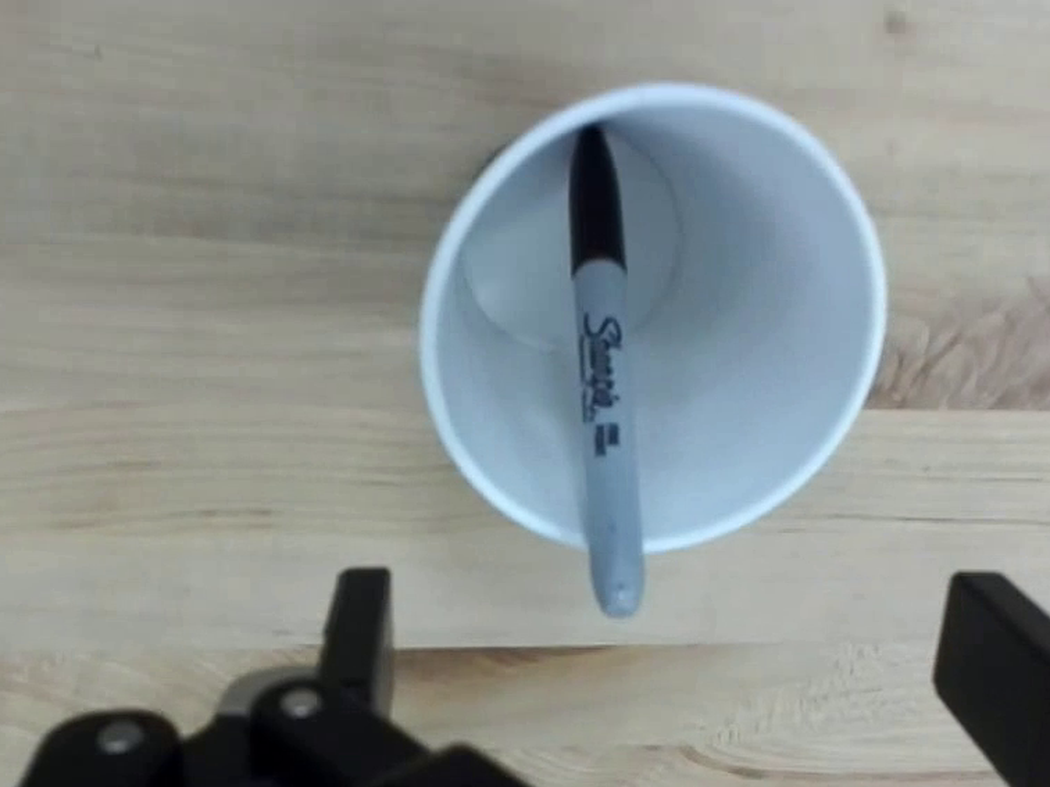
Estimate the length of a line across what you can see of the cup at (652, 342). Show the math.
True span ≈ 8.9 cm
Edges: (652, 83), (652, 551)
Span in the image = 551 − 83 = 468 px
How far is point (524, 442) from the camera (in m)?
0.23
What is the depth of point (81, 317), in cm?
28.5
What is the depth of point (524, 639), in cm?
34.7
